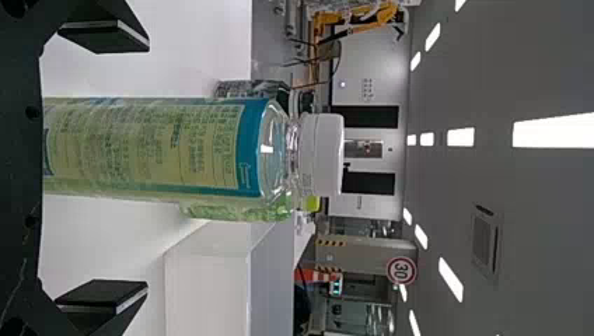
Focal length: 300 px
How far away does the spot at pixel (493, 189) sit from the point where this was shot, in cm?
376.8 cm
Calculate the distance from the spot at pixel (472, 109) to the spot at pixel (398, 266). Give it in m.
2.696 m
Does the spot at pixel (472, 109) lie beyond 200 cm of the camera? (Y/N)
Y
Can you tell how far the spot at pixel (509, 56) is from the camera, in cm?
355.0 cm
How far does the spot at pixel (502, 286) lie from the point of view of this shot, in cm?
345.9 cm
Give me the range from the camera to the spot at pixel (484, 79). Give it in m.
4.222 m
